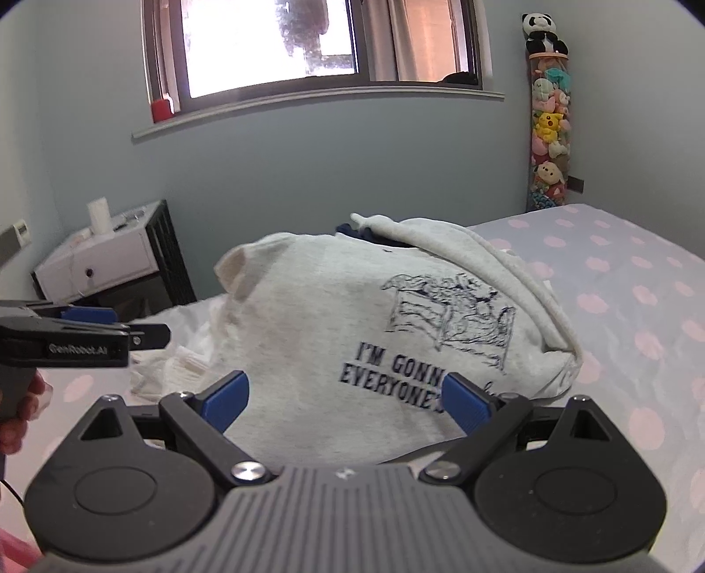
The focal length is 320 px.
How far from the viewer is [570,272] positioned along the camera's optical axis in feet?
2.264

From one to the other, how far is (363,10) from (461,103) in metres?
0.768

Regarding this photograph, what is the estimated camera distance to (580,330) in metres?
0.516

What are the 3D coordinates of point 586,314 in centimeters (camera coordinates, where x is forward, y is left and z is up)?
(55.1, -49.1, -5.3)

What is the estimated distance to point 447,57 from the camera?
1624 mm

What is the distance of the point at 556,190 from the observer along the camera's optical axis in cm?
186.1

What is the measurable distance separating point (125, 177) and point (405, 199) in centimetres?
137.2

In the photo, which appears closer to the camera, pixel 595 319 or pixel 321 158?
pixel 595 319

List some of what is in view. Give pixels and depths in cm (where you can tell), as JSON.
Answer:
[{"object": "dark-framed window", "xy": [273, 49]}, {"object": "white bedside cabinet", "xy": [102, 264], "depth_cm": 78.7}]

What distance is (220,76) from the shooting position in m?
1.149

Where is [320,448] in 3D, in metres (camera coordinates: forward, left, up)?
(0.259, 0.025, -0.138)

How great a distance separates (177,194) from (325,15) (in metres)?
1.156

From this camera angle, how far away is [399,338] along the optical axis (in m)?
0.268

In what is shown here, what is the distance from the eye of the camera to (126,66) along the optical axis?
2.813 ft

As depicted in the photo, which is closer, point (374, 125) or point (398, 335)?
point (398, 335)

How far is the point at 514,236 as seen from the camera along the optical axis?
886 millimetres

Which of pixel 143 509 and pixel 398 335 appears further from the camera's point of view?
pixel 398 335

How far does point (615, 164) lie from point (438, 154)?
1.180m
